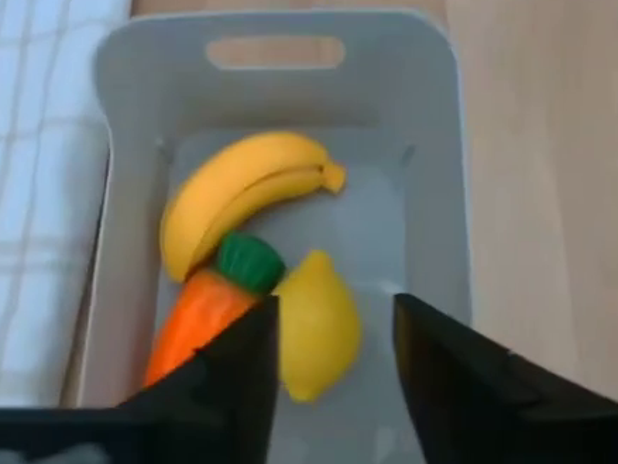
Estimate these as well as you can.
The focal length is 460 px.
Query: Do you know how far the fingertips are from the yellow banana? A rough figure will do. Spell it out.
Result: eleven centimetres
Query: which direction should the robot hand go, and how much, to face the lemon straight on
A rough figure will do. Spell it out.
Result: left by zero centimetres / down by four centimetres
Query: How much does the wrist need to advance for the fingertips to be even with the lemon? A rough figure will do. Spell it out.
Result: six centimetres
